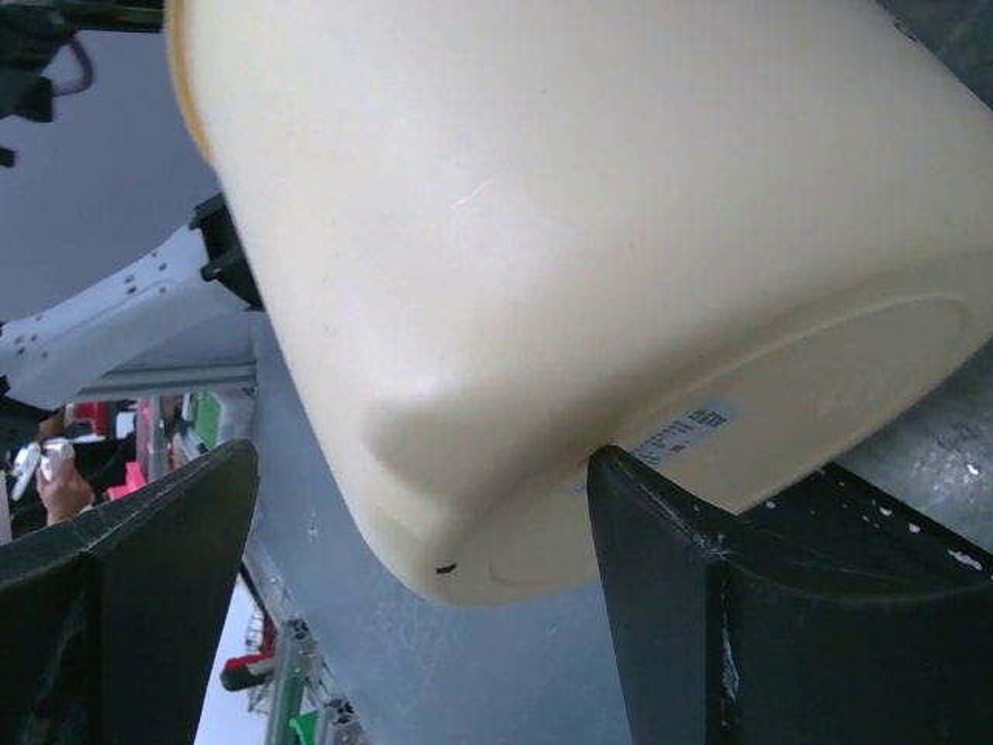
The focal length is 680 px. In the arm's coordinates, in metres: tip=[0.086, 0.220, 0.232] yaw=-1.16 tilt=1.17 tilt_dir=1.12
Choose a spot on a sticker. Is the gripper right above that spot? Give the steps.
Sticker: at (692, 427)
Going straight down, the gripper lands at: (420, 453)
Gap right in the image: about 0.026 m
Gap up in the image: about 0.004 m
Image right, in the arm's axes = (cos(yaw), sin(yaw)) = (cos(-1.16), sin(-1.16)) = (0.399, -0.917)
Image up, in the arm's axes = (-sin(yaw), cos(yaw)) = (0.917, 0.399)
Move = gap right * image right + gap up * image up = 0.026 * (0.399, -0.917) + 0.004 * (0.917, 0.399) = (0.014, -0.022) m
Goal = tip + move = (0.086, 0.220) + (0.014, -0.022) = (0.100, 0.198) m
Distance to move = sqrt(0.014^2 + (-0.022)^2) = 0.026 m
Lined up (within 0.02 m)? 0.026 >= 0.02, so no
